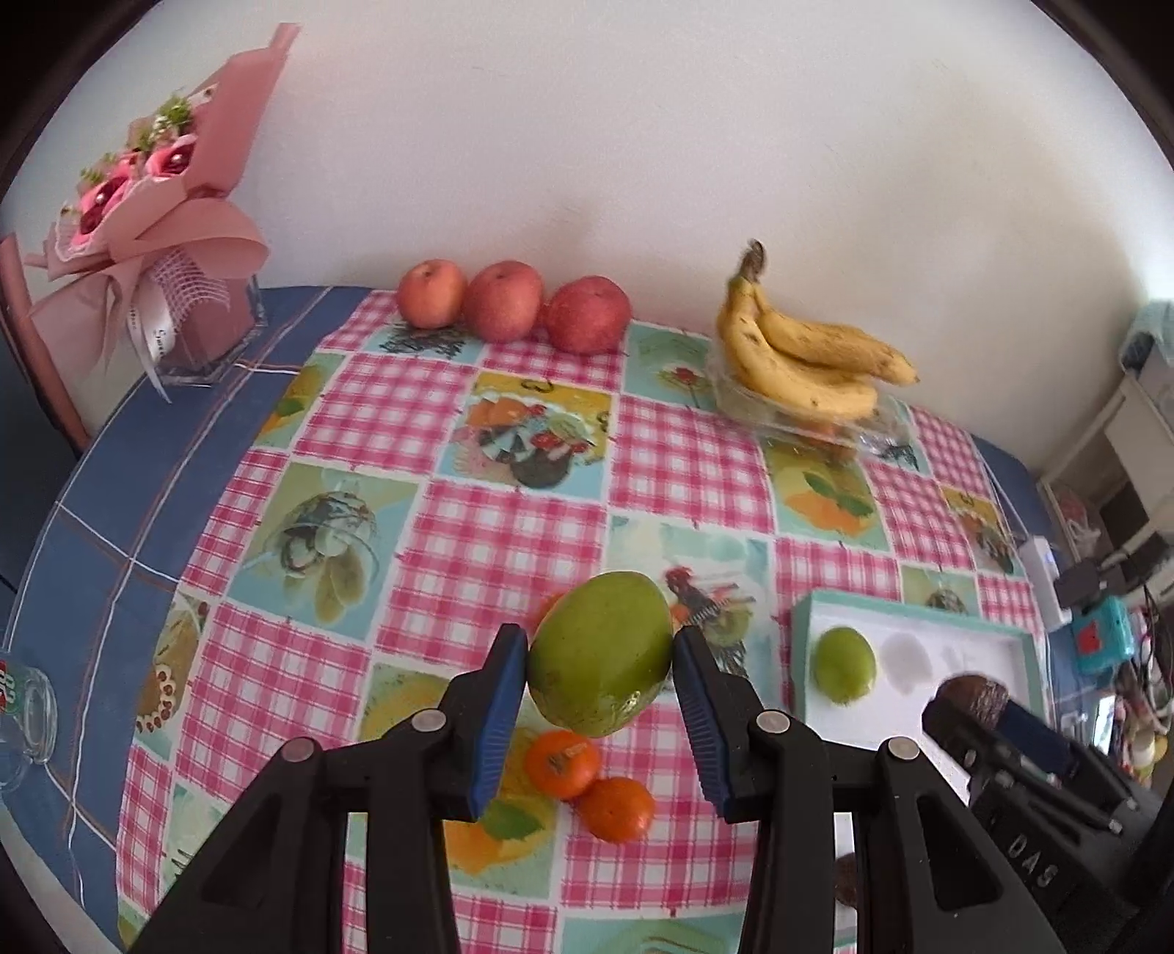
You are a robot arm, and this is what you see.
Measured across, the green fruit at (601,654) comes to 1.4 inches.
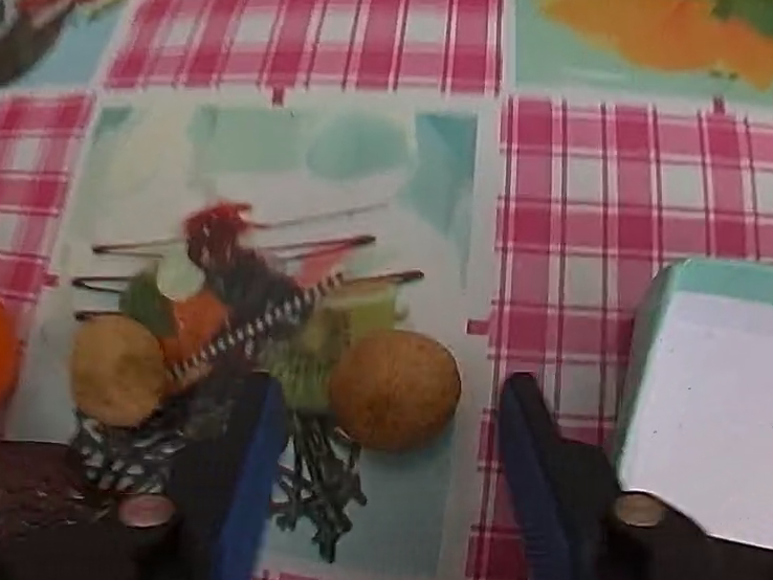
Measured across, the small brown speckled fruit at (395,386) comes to 1.0 inches.
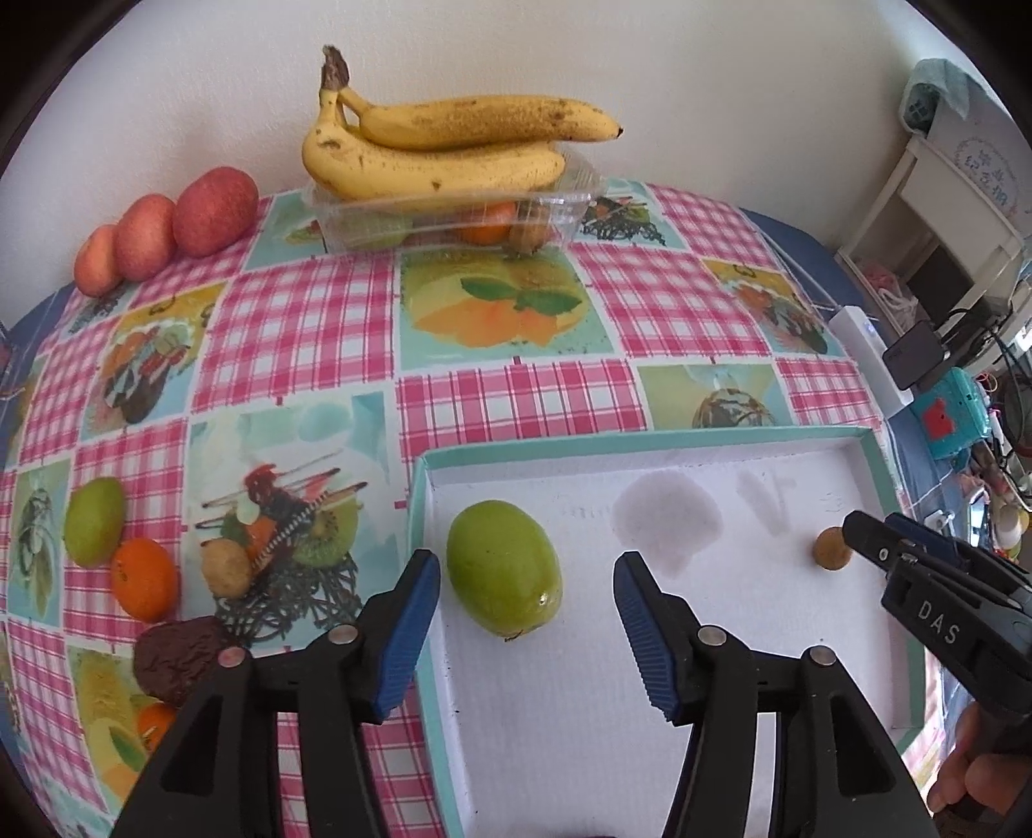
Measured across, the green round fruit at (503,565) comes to 1.4 inches.
